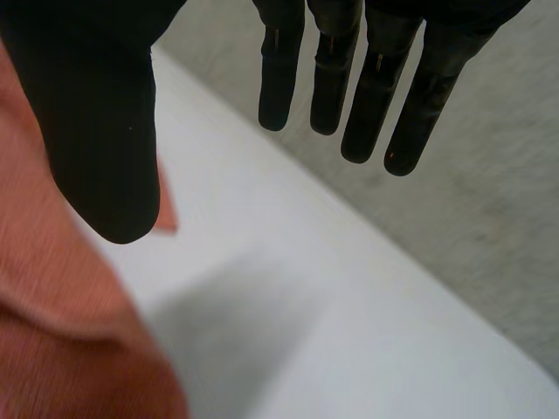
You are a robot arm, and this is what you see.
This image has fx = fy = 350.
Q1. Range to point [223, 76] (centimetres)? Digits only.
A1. 75

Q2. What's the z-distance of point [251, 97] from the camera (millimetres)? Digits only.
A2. 731

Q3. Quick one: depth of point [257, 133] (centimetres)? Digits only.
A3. 71

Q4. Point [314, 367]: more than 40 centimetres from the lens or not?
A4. No

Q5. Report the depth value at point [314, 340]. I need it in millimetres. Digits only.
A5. 333

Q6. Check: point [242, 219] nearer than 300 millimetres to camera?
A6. No

